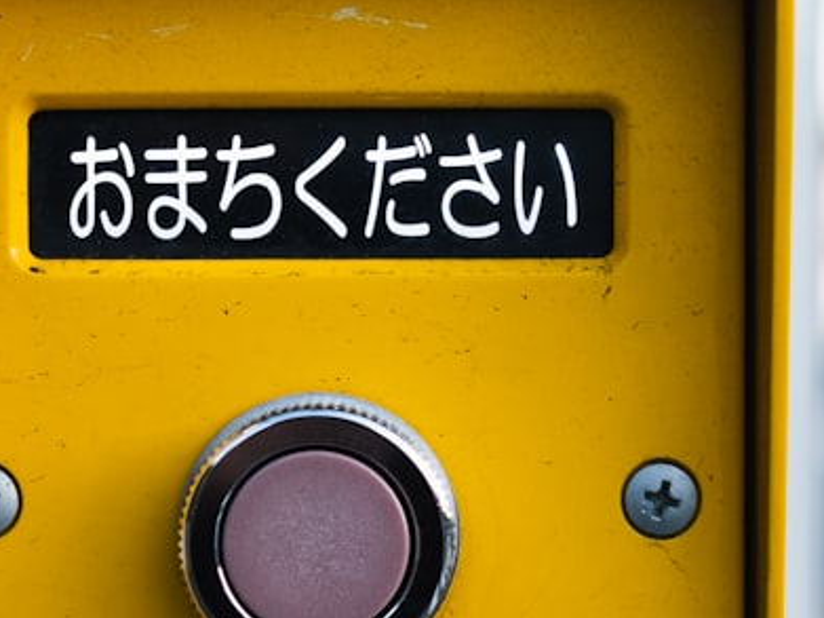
camera-to-yellow metal housing distance (inches) ... 20.8
point-to-point distance the yellow metal housing seen at (272,332)–the black rectangular label seen at (323,184) (inches) ... 0.9
the round push button seen at (319,536) distance from viewpoint (inches) ... 20.4
the black rectangular label seen at (323,184) depth (from camera) (inches) ... 21.0
depth at the surface at (83,570) (inches) ... 20.9
depth of the surface at (723,372) (inches) ... 21.0
distance from the round push button seen at (319,536) to the surface at (723,372) (inches) ... 2.5
range to the surface at (93,600) (inches) ... 20.9
